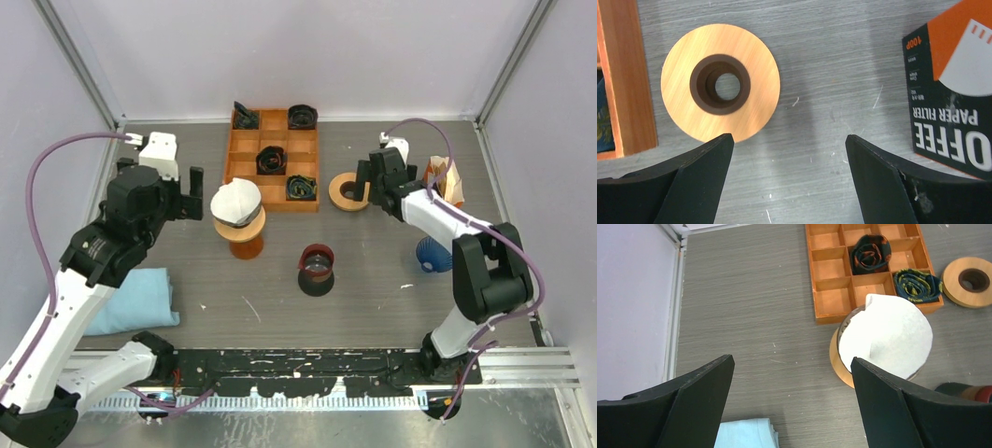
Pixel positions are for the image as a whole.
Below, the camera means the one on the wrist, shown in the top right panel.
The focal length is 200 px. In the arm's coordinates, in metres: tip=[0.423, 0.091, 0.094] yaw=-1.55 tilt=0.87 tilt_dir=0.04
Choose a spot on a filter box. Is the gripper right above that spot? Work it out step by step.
Filter box: pixel (952, 107)
Going straight down, the gripper lands at: (790, 130)
Offset right in the picture ≈ 0.133 m
Offset up in the picture ≈ 0.024 m
Picture right, in the arm's axes = (cos(yaw), sin(yaw)) = (cos(-1.55), sin(-1.55)) = (0.021, -1.000)
Picture up, in the arm's axes = (-sin(yaw), cos(yaw)) = (1.000, 0.021)
Move = offset right × picture right + offset up × picture up = 0.133 × (0.021, -1.000) + 0.024 × (1.000, 0.021) = (0.027, -0.132) m
Goal = tip + move = (0.423, 0.091) + (0.027, -0.132) = (0.450, -0.041) m
Distance to move = √(0.027² + (-0.132)²) = 0.135 m
Lined up (within 0.02 m)? 0.135 ≥ 0.02, so no
